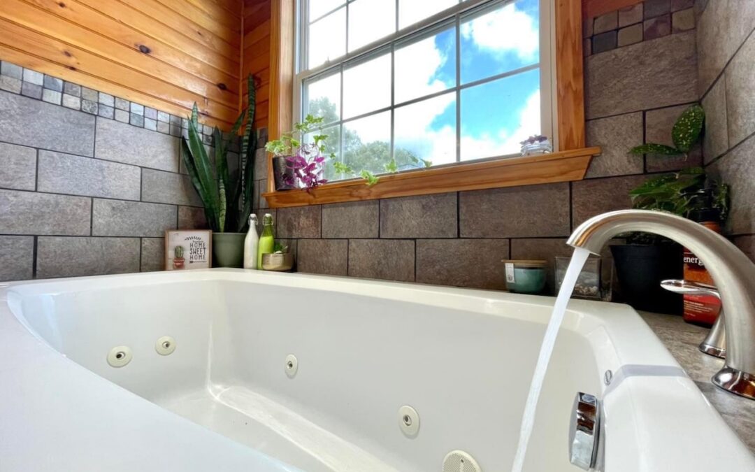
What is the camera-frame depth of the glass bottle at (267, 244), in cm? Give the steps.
Edges: (269, 213), (262, 269)
Physical size across the line of sight ≈ 27.5 cm
Size in the image = √((269 − 262)² + (269 − 213)²) = 56 px
Focal length ≈ 330 px
Depth = focal length × physical size ÷ size in the image = 330 × 27.5 ÷ 56 = 162.1 cm
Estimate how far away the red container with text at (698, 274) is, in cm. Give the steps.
Edges: (702, 221), (702, 325)
Physical size across the line of sight ≈ 20.3 cm
Size in the image = 325 − 221 = 104 px
Depth = focal length × physical size ÷ size in the image = 330 × 20.3 ÷ 104 = 64.4 cm
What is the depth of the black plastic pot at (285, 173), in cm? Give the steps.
Edges: (281, 155), (286, 190)
Physical size across the line of sight ≈ 17.3 cm
Size in the image = √((286 − 281)² + (190 − 155)²) = 35 px
Depth = focal length × physical size ÷ size in the image = 330 × 17.3 ÷ 35 = 163.1 cm
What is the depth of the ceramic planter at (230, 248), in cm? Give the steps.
Edges: (229, 232), (229, 267)
Physical size across the line of sight ≈ 18.1 cm
Size in the image = 267 − 232 = 35 px
Depth = focal length × physical size ÷ size in the image = 330 × 18.1 ÷ 35 = 170.7 cm
